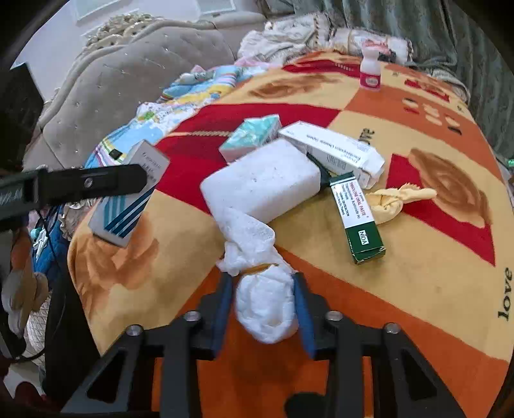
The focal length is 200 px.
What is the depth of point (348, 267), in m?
0.132
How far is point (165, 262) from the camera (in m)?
0.170
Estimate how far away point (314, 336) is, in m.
0.068
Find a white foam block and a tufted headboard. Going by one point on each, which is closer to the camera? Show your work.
White foam block: pixel (275, 177), depth ~ 14.3 cm
Tufted headboard: pixel (116, 86), depth ~ 66.3 cm
Comparison: 14.3 < 66.3
Closer to the camera: white foam block
